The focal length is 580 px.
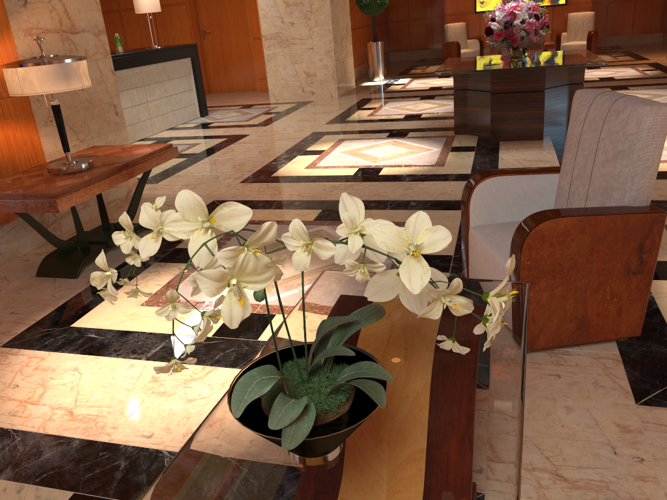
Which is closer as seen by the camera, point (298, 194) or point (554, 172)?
point (554, 172)

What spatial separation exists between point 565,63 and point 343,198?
16.8ft

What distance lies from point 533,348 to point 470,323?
77 centimetres

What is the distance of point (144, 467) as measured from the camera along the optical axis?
194 centimetres

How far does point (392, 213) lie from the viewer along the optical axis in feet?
13.6

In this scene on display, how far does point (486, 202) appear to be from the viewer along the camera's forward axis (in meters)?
2.74

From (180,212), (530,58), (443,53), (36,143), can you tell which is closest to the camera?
(180,212)

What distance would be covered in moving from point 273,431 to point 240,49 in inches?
467

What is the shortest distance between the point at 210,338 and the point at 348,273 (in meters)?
1.87

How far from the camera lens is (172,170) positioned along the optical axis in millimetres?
6047

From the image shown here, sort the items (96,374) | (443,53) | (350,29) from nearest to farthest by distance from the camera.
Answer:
1. (96,374)
2. (350,29)
3. (443,53)

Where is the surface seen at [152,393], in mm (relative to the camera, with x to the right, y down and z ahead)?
(-731, 674, 2334)

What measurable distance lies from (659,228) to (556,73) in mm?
4094

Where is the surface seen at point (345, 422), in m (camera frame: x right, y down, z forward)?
(0.03, 0.42, 1.24)

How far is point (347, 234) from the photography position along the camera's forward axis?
977mm

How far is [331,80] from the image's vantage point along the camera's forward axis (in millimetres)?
10177

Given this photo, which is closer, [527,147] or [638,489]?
[638,489]

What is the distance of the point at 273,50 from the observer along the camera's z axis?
10.3 m

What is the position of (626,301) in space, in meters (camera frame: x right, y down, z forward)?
(1.16, 0.30, 2.28)

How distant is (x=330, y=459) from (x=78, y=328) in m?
2.13

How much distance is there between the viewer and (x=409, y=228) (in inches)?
37.4

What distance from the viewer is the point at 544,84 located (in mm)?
5655

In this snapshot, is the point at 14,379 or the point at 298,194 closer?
the point at 14,379
